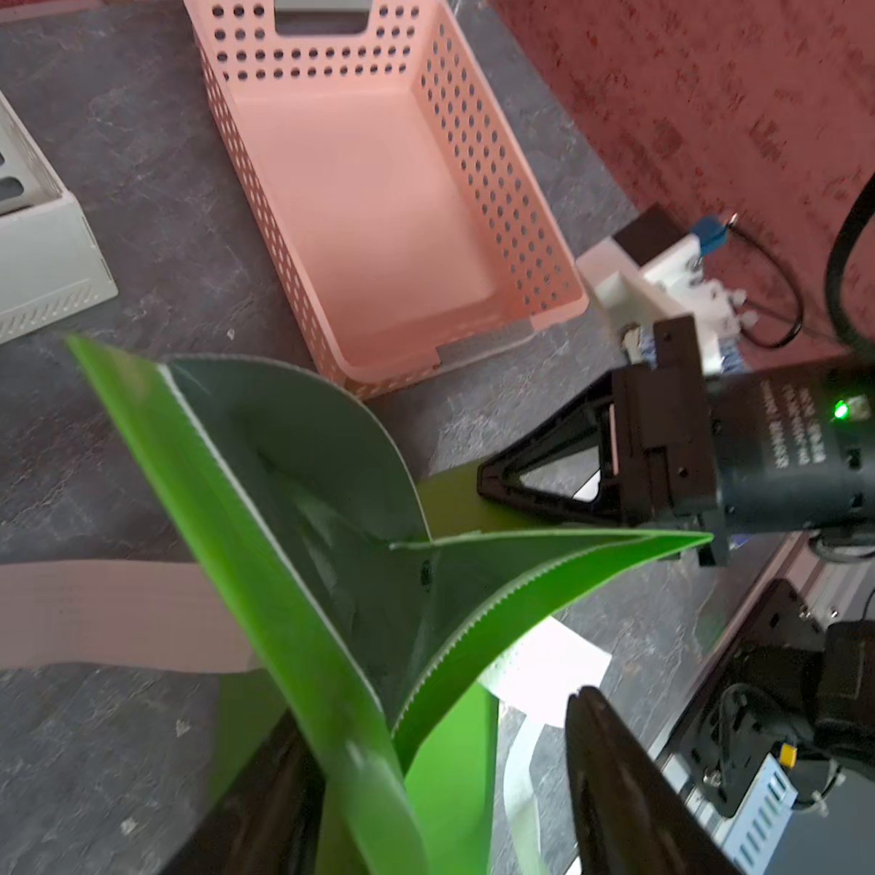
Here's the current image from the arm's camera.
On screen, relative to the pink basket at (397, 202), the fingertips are lower.
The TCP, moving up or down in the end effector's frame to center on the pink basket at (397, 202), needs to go 0.06 m up.
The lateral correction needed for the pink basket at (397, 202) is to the left.
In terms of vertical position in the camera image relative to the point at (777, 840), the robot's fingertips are further up.
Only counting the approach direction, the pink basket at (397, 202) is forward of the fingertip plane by 0.42 m.
